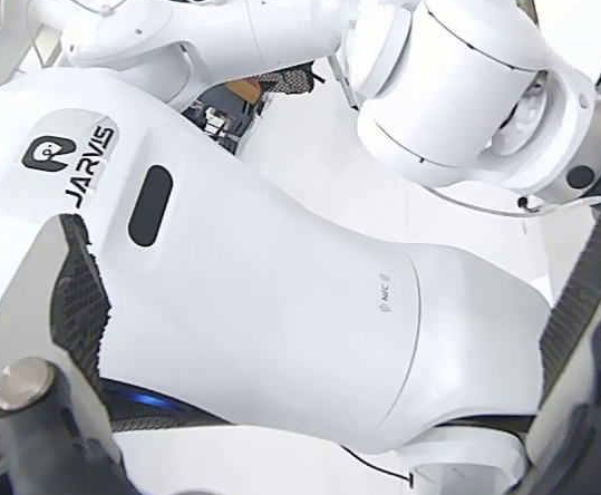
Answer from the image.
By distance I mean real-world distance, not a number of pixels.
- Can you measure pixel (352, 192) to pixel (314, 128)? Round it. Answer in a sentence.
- The real-world distance between pixel (352, 192) and pixel (314, 128) is approximately 104 centimetres.
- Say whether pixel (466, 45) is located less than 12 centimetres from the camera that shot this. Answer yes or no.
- No.
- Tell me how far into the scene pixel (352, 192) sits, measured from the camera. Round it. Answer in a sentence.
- In camera coordinates, pixel (352, 192) has a depth of 279 centimetres.
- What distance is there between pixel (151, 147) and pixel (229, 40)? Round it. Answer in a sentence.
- The vector from pixel (151, 147) to pixel (229, 40) has a length of 16 centimetres.
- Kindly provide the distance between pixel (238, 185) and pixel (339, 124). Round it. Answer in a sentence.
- In the real scene, pixel (238, 185) and pixel (339, 124) are separated by 292 centimetres, point to point.
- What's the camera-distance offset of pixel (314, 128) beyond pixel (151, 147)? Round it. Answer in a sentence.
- The range offset of pixel (314, 128) beyond pixel (151, 147) is 325 centimetres.
